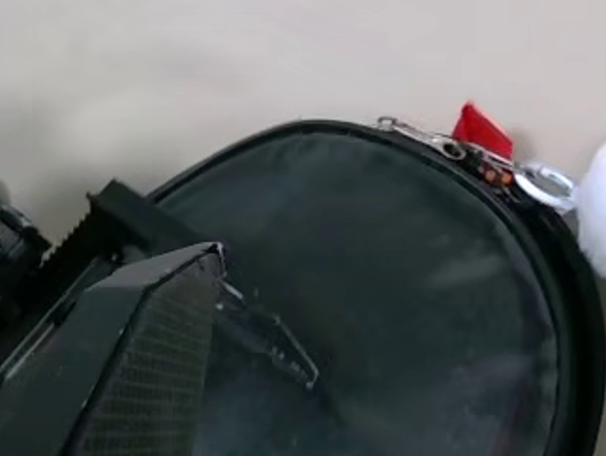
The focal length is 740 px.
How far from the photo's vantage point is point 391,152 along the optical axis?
0.765ft

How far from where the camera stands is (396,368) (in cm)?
19.0

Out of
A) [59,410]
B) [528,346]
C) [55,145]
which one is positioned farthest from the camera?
[55,145]

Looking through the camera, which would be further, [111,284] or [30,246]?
[30,246]

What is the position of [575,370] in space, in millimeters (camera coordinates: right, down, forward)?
(65, 34, 172)

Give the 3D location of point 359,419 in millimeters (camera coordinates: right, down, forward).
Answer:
(14, 48, 186)

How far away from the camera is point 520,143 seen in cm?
24.2

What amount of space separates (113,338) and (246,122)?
23.0cm

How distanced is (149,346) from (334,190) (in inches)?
6.35

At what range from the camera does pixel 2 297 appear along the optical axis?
19.0cm

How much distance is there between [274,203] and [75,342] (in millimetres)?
171

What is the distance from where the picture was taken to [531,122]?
24.5cm

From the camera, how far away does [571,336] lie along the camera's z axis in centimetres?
17.5

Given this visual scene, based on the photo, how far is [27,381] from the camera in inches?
2.73

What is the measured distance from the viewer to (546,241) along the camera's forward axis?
0.644 ft

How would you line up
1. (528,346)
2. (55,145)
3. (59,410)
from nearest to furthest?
(59,410), (528,346), (55,145)

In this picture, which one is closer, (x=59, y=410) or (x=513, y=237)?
(x=59, y=410)

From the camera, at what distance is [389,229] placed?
0.22 meters

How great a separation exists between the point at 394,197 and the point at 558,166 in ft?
0.18

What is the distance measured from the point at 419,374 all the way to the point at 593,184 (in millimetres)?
73

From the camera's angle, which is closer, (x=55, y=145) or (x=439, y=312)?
(x=439, y=312)

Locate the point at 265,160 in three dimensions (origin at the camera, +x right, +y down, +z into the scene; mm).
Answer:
(-12, -23, 256)
